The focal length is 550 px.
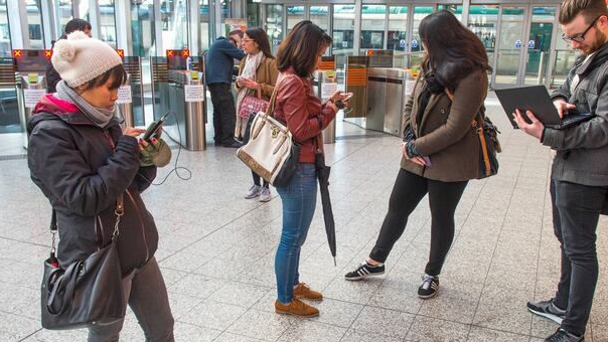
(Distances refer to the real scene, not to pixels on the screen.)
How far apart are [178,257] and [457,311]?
1809 millimetres

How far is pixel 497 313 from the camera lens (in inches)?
116

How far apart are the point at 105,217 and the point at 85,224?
0.20 ft

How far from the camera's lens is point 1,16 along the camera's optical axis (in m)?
10.5

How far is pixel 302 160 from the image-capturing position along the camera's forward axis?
8.77 ft

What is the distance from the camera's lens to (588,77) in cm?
240

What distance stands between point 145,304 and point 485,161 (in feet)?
6.22

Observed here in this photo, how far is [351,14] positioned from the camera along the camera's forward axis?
16.9 metres

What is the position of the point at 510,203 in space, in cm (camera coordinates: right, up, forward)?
(188, -30, 497)

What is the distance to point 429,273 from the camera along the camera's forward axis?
3142mm

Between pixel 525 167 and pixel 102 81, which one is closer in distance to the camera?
pixel 102 81

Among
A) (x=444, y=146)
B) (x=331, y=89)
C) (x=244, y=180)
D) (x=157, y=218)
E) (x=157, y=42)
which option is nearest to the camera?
(x=444, y=146)

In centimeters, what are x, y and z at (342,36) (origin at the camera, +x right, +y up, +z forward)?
(122, 423, 1731)

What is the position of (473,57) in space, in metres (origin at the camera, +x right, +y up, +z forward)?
(0.82, 0.55, 2.67)

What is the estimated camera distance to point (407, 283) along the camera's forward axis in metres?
3.31

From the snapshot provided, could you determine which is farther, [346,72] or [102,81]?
[346,72]

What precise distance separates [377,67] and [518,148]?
8.78 feet

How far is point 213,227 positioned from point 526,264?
2.26 m

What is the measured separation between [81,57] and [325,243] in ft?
8.40

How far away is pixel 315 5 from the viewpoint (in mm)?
17227

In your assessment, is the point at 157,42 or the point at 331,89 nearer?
the point at 331,89

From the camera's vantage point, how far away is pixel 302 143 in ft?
8.77

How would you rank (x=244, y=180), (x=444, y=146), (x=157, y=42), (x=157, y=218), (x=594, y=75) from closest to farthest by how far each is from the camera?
(x=594, y=75) → (x=444, y=146) → (x=157, y=218) → (x=244, y=180) → (x=157, y=42)
